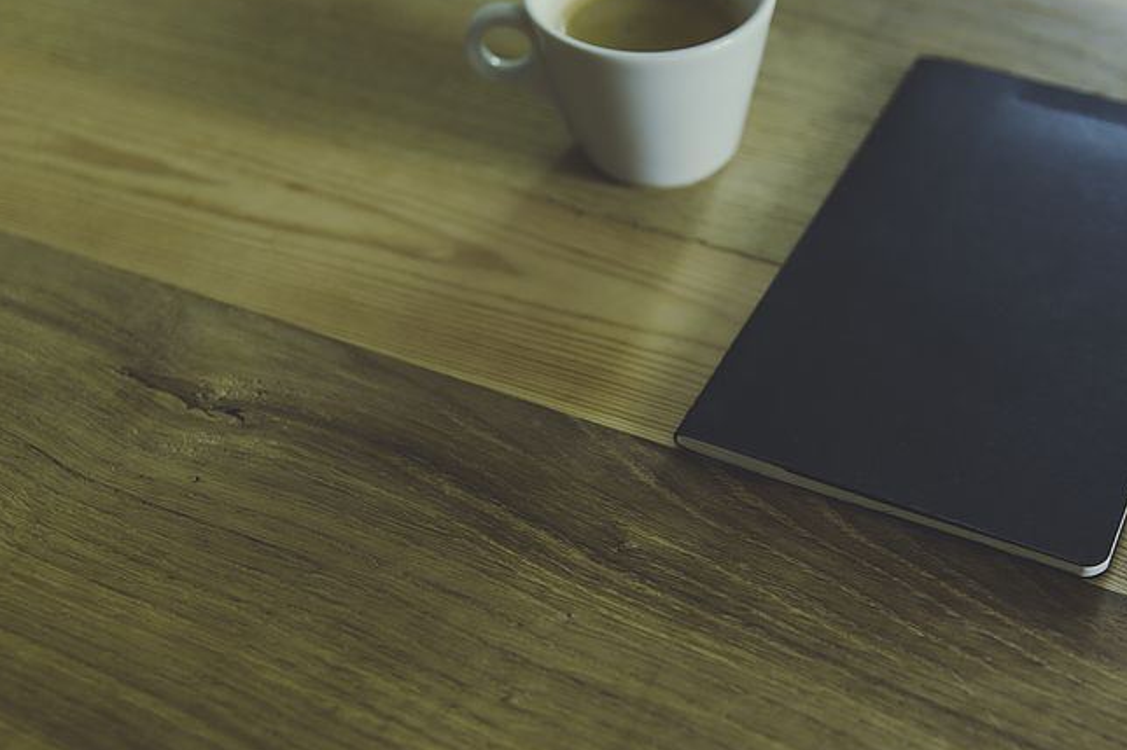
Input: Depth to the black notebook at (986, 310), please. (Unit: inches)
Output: 23.7
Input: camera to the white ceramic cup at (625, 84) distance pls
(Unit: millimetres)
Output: 618
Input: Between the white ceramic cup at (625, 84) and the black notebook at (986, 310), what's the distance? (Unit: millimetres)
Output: 137
